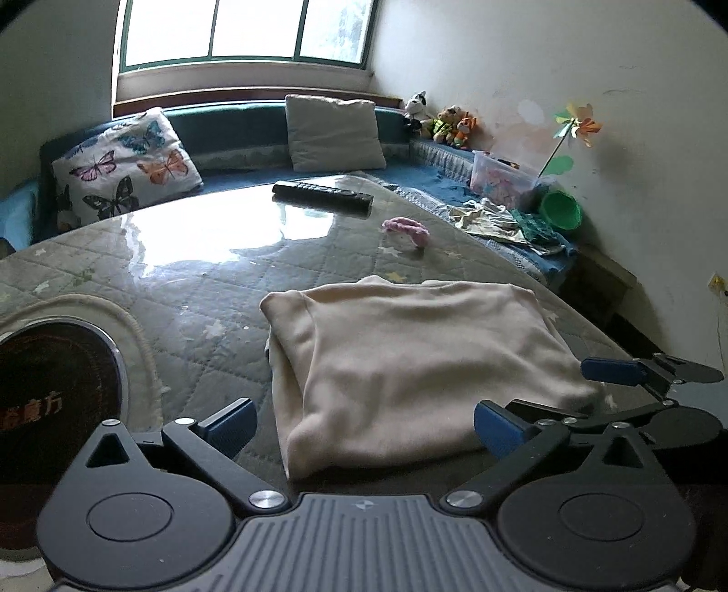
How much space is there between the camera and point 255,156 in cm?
160.9

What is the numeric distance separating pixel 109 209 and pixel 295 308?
49.94 inches

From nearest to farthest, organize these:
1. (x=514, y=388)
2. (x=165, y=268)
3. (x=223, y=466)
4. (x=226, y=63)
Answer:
(x=223, y=466)
(x=514, y=388)
(x=165, y=268)
(x=226, y=63)

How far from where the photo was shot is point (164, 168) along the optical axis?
114.2 cm

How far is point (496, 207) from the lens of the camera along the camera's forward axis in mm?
1445

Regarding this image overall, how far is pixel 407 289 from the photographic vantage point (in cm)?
30.4

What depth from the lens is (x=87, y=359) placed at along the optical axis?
21.4 cm

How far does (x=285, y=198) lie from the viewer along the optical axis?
1.675 ft

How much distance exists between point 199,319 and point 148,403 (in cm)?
9.4

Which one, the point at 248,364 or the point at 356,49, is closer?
the point at 248,364

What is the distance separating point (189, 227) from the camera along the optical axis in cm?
39.8

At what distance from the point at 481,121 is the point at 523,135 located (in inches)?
12.83

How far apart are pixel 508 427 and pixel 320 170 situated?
1839 mm

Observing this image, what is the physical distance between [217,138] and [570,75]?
6.351 feet

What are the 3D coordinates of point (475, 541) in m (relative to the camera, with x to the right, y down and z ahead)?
(0.018, 0.036, 0.045)

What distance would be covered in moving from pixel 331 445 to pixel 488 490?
128 millimetres

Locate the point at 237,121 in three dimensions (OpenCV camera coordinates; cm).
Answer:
(-67.3, -103.8, 145.6)

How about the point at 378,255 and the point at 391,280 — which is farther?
the point at 378,255

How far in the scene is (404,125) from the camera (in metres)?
2.030

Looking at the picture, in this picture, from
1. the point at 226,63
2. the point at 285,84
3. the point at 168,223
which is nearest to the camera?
the point at 168,223

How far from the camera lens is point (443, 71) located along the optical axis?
6.116 ft

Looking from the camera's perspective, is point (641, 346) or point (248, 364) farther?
point (641, 346)

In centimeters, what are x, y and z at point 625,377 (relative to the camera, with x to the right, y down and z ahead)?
(19.9, 4.3, 20.1)
